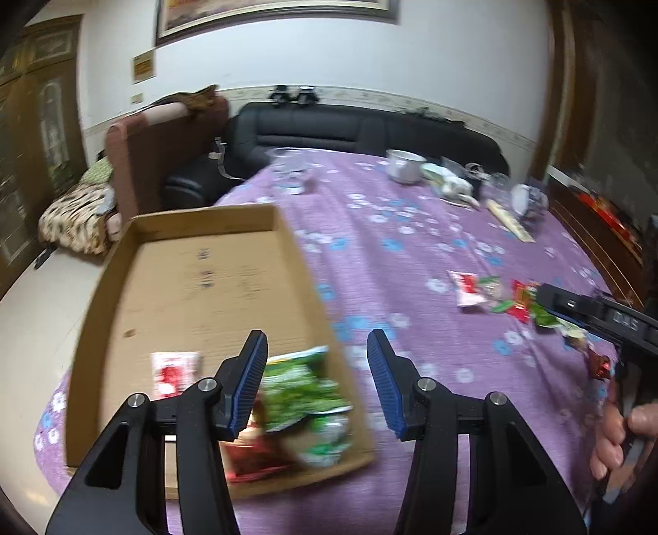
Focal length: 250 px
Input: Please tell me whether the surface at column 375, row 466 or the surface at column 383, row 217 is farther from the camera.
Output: The surface at column 383, row 217.
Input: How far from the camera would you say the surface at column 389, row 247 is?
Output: 33.3 cm.
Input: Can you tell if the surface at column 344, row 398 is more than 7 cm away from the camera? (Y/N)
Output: Y.
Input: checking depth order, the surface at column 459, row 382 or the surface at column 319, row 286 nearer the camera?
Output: The surface at column 459, row 382.
